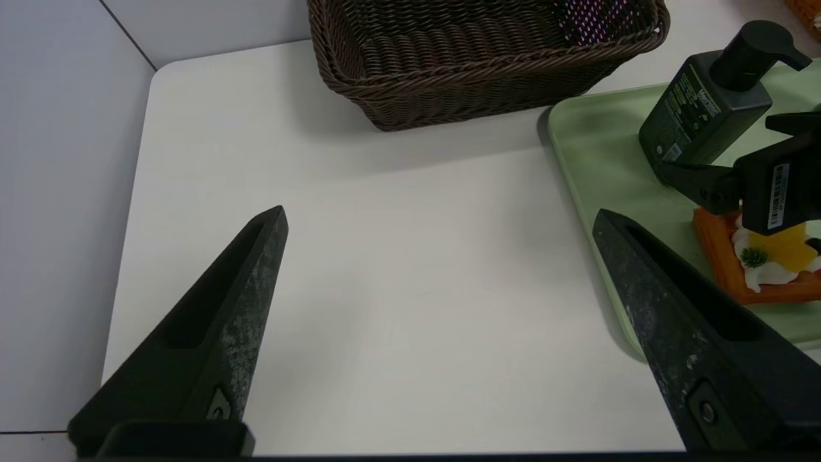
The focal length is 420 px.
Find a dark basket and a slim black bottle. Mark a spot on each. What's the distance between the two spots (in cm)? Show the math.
Dark basket: at (426, 58), depth ≈ 46.0 cm
Slim black bottle: at (714, 101), depth ≈ 30.3 cm
Offset across the image ≈ 22.9 cm
Depth offset = 46.0 - 30.3 = 15.7 cm
Straight-line distance = √(offset across the image² + depth offset²) = √(22.9² + 15.7²) = 27.8 cm
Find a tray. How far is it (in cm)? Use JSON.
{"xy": [594, 122], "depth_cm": 41.7}
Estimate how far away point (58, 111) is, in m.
0.36
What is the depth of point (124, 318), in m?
0.36
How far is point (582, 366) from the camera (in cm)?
32.0
